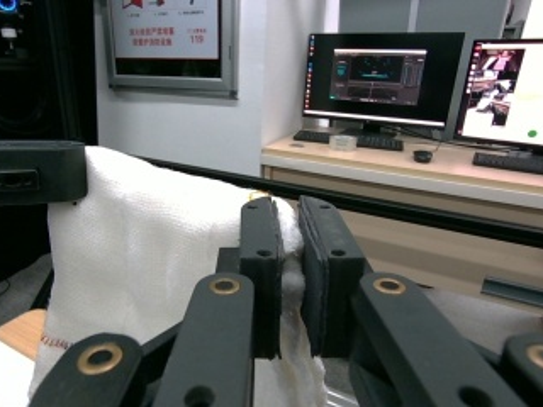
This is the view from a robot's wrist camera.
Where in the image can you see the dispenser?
No dispenser in view.
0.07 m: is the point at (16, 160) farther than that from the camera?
Yep.
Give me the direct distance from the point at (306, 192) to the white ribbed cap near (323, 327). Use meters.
Not visible.
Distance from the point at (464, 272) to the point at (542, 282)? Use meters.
About 0.2 m.
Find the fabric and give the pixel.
(141, 246)
